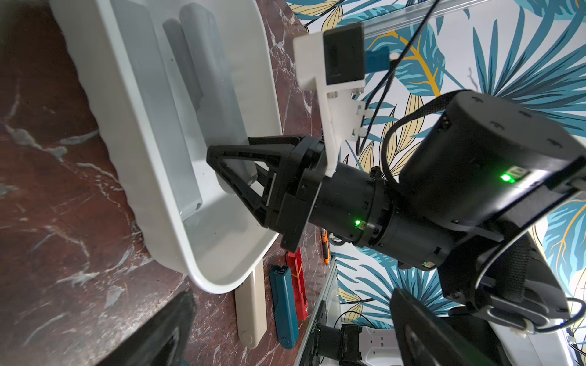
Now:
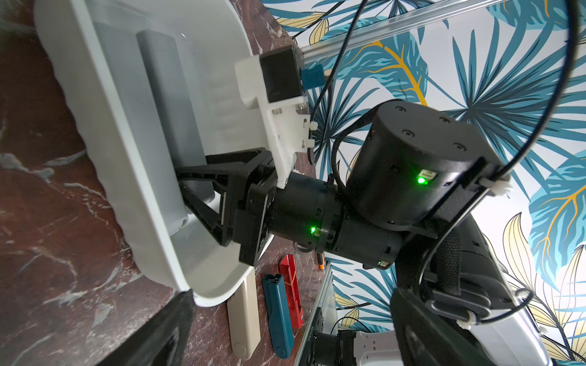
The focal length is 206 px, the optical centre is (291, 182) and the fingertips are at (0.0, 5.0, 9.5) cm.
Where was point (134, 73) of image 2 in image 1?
[149, 50]
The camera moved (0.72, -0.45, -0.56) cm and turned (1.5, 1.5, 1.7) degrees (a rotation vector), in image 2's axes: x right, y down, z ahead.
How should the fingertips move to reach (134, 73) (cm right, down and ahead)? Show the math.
Same point in image 1: (149, 50)
Lens distortion: small, but non-square pixels can throw off triangulation
Estimated depth ≈ 14.0 cm
Right of the camera ≈ -10.7 cm
Down from the camera ≈ -7.0 cm
Offset = (right, down, depth) − fingertips = (-10.7, -7.0, 14.0) − (0.0, 5.0, 9.5) = (-10.7, -12.0, 4.5) cm
If I closed now, would that point be between the fingertips? no
